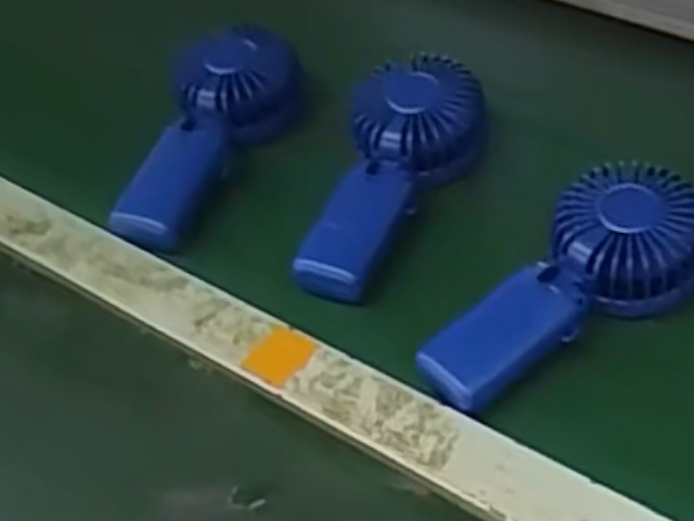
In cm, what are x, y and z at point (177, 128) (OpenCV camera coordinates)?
(-10.8, -8.4, 65.0)

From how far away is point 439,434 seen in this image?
0.486 m

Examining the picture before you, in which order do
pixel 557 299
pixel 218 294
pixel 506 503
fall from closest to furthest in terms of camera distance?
pixel 506 503, pixel 557 299, pixel 218 294

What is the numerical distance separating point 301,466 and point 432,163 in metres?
0.209

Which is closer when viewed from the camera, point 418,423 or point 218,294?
point 418,423

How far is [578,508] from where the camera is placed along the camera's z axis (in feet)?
1.473

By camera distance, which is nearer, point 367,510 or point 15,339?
point 367,510

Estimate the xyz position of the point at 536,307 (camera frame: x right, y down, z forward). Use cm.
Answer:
(9.8, 2.4, 50.7)

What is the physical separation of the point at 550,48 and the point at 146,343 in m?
0.361

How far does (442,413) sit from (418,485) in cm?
4.2

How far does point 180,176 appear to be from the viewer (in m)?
0.633

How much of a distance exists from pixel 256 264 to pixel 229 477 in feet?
0.477

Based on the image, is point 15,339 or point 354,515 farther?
point 15,339

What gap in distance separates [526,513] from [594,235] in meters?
0.156

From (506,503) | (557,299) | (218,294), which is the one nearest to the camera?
(506,503)

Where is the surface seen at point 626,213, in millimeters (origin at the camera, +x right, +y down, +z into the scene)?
(150, -25, 522)

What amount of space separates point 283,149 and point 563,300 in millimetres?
229

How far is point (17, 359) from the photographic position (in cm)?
57.3

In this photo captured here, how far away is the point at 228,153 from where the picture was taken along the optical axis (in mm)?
647

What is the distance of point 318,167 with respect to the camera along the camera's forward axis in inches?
25.17

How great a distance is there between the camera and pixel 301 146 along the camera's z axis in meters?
0.653

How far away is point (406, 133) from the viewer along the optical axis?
1.966ft

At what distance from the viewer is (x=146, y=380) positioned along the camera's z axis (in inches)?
21.42
